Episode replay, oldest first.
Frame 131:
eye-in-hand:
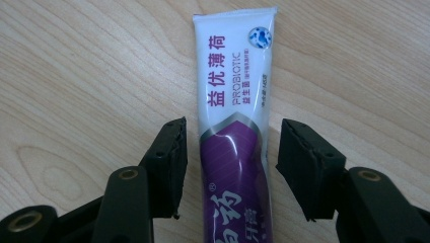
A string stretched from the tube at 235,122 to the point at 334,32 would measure 8.2 cm.
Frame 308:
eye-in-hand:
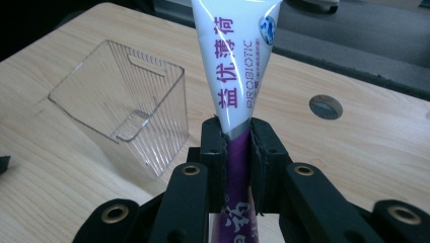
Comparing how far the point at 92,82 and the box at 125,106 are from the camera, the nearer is the point at 92,82.
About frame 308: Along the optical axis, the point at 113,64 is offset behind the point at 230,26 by 17.5 cm.
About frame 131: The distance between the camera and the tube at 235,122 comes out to 9.9 cm.
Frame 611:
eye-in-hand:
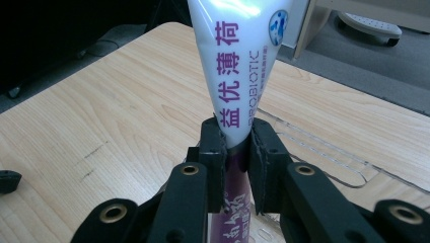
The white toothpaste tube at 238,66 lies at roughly 7.8 cm from the camera.
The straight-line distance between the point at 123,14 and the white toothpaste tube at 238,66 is 157.8 cm.
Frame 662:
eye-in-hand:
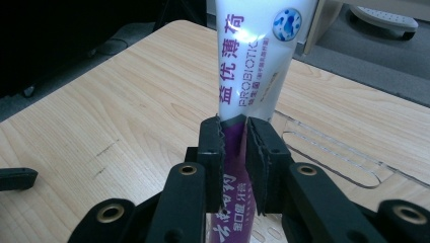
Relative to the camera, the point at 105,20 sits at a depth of 129.9 cm.
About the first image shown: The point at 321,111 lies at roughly 11.9 cm from the camera.
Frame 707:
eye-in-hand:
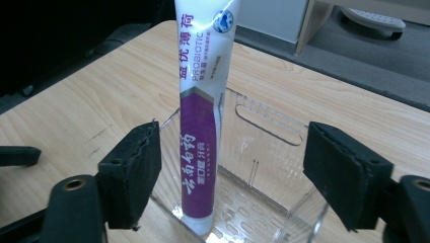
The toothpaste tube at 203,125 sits 15.4 cm from the camera.
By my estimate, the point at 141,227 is 21.6 cm from the camera.
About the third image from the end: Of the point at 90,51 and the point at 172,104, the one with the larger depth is the point at 90,51.
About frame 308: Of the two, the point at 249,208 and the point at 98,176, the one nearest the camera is the point at 249,208.
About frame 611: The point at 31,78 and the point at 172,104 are 131.2 cm apart.
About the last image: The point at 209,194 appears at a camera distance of 18.0 cm.
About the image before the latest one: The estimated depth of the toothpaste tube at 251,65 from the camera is 8.5 cm.
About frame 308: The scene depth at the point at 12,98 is 35.3 cm.
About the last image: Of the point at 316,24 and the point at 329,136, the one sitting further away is the point at 316,24.
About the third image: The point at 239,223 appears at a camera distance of 10.4 cm.
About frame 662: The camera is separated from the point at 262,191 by 7.8 cm.
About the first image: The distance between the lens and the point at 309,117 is 11.9 cm.
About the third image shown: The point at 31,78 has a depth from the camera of 118.6 cm.
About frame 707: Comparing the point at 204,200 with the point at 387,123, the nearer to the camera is the point at 204,200.
